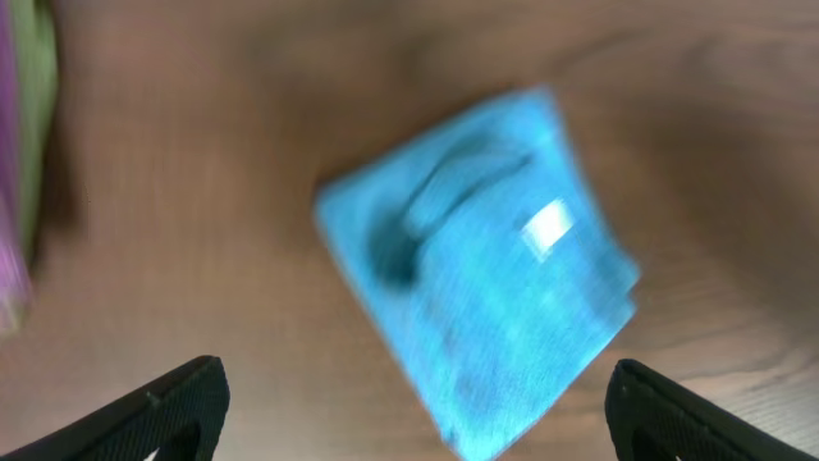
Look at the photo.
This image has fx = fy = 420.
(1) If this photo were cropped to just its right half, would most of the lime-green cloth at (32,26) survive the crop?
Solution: No.
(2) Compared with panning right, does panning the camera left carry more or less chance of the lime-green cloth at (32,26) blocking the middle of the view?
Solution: More.
